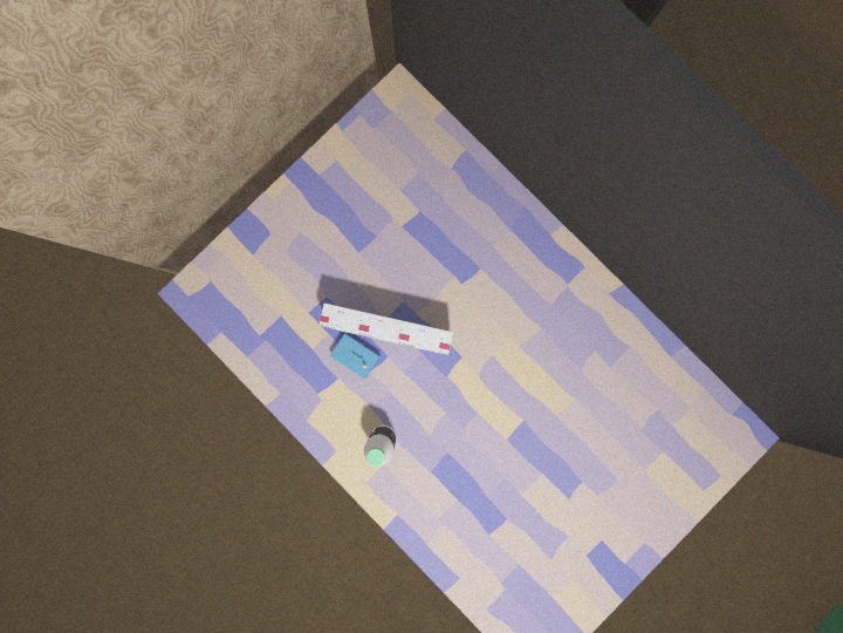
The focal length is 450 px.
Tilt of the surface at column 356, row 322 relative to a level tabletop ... 0 deg
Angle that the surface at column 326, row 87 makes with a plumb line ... 0 deg
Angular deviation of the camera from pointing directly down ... 3 deg
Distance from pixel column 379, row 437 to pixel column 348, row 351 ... 7.6 in
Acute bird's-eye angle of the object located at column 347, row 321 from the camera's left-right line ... 13 deg
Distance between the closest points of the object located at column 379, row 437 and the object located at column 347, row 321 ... 6.9 in
